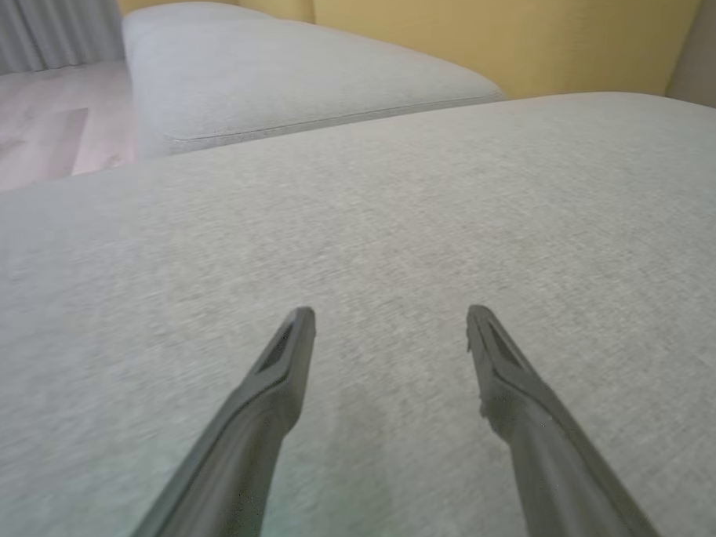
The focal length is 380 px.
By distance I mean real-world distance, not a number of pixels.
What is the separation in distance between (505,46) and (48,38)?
330.0 cm

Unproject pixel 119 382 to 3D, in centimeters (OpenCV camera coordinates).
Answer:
(-7.2, 3.5, 11.9)

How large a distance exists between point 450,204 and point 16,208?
0.239 meters

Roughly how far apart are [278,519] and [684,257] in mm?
193

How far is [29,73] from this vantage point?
2660 millimetres

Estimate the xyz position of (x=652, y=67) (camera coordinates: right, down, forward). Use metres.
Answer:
(0.494, -0.342, 0.611)

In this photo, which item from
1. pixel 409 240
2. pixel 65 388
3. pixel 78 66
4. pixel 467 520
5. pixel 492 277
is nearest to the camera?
pixel 467 520

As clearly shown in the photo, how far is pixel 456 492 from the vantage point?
91mm

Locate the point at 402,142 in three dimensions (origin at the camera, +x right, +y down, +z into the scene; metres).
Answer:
(0.032, -0.090, 0.277)

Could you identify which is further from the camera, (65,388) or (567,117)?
(567,117)

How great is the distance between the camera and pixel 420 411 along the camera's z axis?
0.353 feet

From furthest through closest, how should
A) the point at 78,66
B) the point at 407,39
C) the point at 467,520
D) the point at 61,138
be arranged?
the point at 78,66
the point at 61,138
the point at 407,39
the point at 467,520

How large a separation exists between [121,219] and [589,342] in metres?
0.218

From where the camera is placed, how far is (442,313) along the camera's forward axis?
13.6 cm

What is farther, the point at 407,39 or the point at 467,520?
the point at 407,39

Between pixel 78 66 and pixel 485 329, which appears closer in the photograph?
pixel 485 329

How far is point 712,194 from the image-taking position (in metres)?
0.210

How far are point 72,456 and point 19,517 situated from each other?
0.016m

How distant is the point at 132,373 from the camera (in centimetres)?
12.2

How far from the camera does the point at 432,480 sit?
94 mm

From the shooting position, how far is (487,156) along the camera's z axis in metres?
0.250

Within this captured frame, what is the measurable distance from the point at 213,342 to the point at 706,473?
15.1cm

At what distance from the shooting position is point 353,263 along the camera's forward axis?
160 mm
